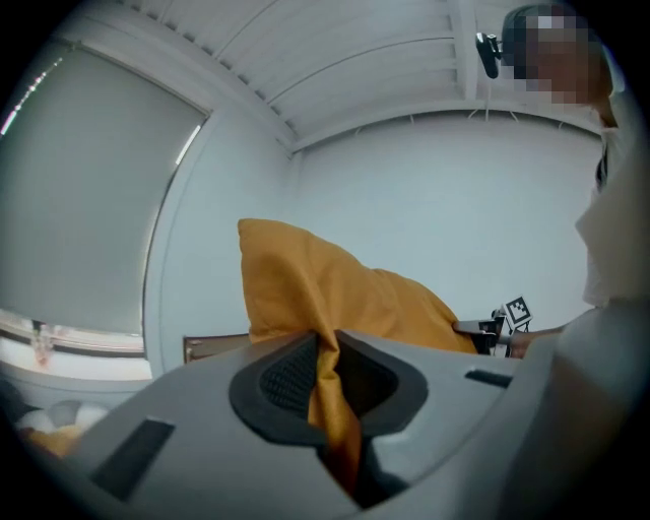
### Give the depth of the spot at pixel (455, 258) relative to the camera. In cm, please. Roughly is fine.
Roughly 82 centimetres.

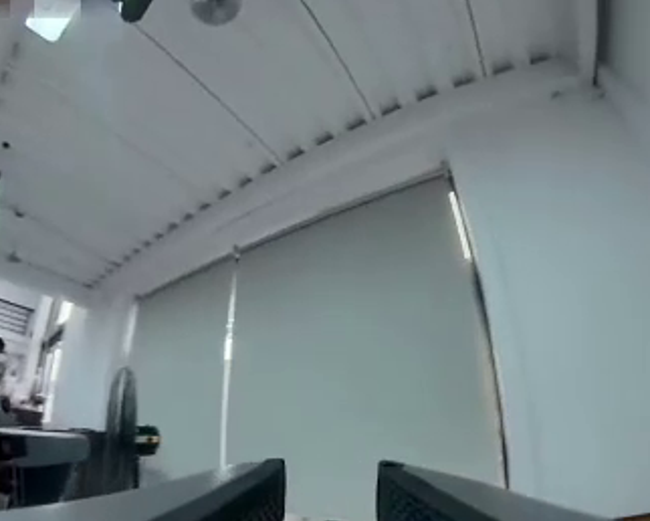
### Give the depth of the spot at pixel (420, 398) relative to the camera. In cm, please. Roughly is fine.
Roughly 139 centimetres.

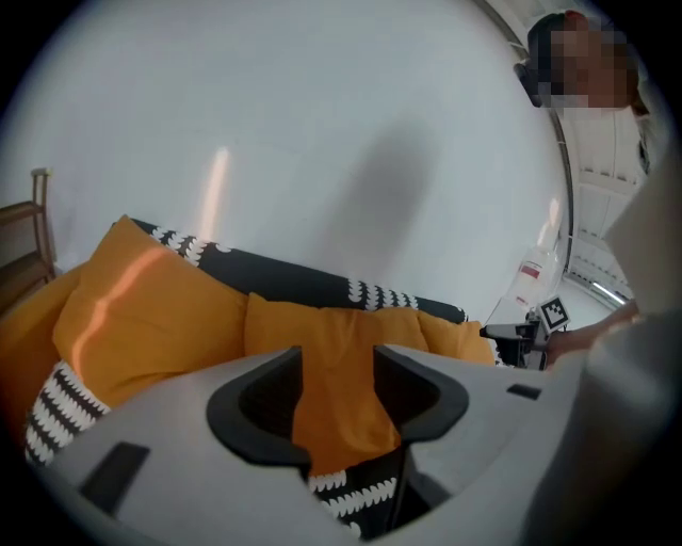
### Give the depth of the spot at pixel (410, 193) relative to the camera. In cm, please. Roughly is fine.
Roughly 46 centimetres.

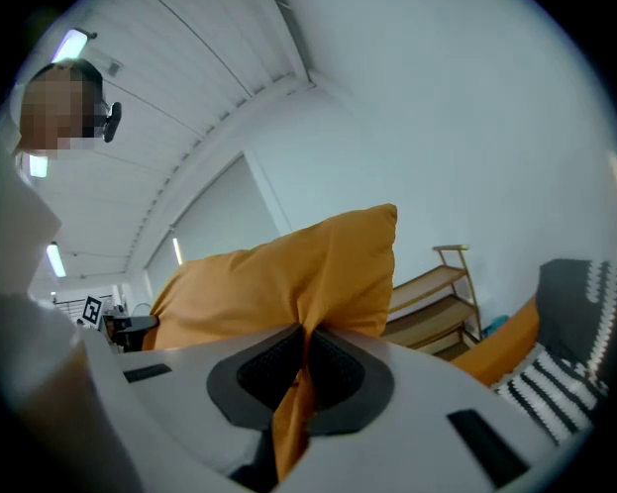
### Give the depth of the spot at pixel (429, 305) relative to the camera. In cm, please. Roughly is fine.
Roughly 76 centimetres.

